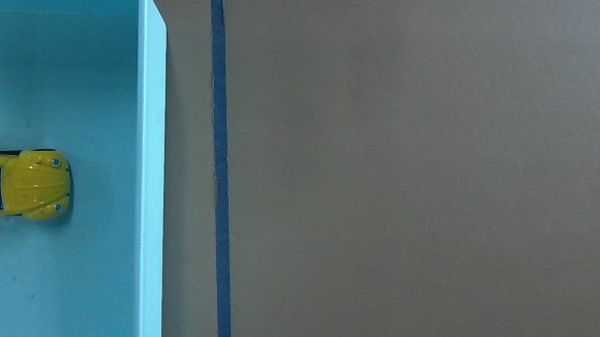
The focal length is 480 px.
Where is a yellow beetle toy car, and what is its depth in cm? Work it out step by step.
Pixel: (2, 185)
Endpoints: (4, 152), (4, 216)
Size in the image = 216 − 152 = 64 px
Physical size ≈ 4.5 cm
Depth = focal length × physical size / size in the image = 480 × 4.5 / 64 = 33.8 cm
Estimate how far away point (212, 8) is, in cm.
35.4
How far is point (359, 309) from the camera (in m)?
0.369
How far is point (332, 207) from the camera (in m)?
0.365
